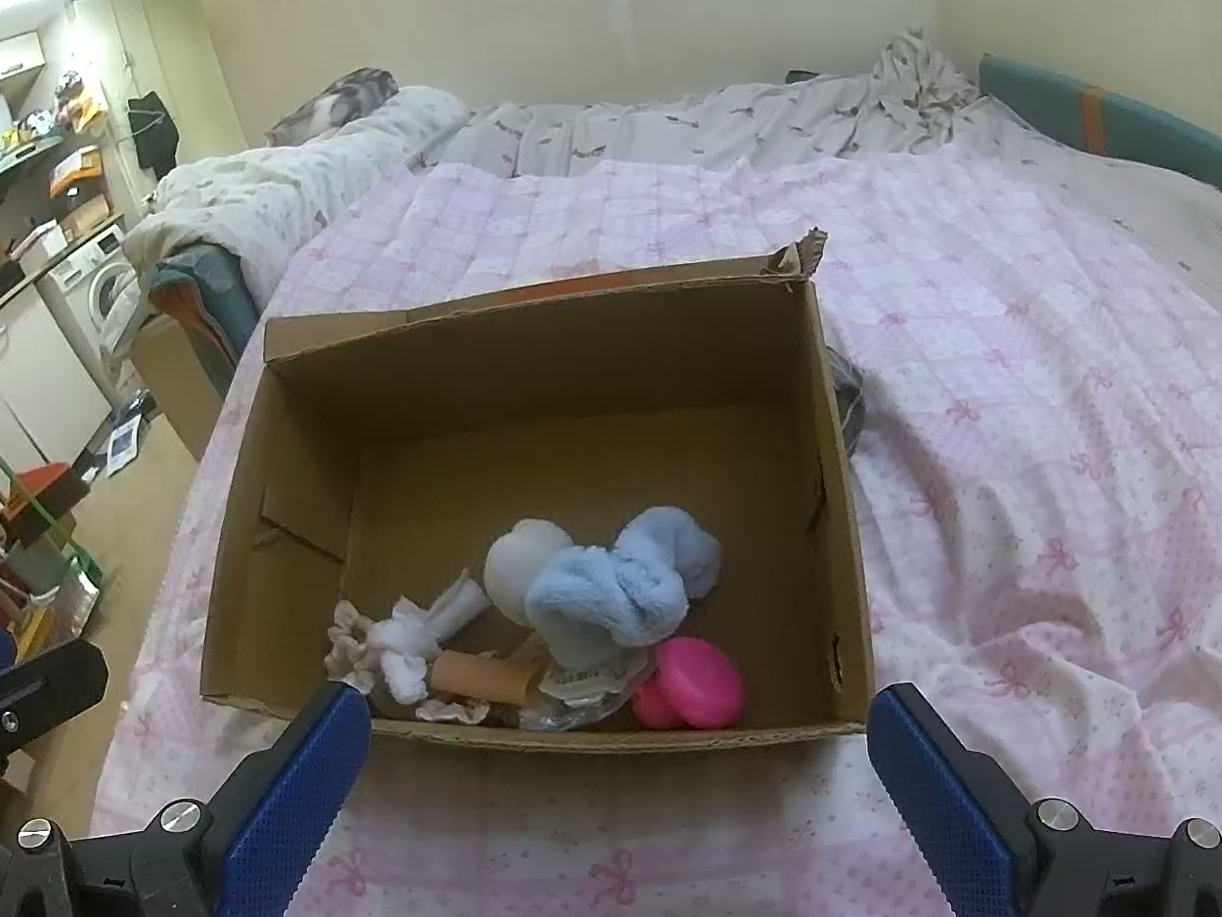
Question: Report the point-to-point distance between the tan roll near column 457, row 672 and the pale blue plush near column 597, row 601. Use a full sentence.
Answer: distance from the tan roll near column 457, row 672 to the pale blue plush near column 597, row 601 is roughly 3.6 inches

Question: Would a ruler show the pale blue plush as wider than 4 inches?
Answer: nope

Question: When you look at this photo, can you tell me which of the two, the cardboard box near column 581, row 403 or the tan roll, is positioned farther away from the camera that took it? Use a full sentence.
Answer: In this photo, of the cardboard box near column 581, row 403 and the tan roll, the more distant one is the cardboard box.

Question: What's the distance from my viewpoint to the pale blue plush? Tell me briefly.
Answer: The pale blue plush sits 9.0 inches from the camera.

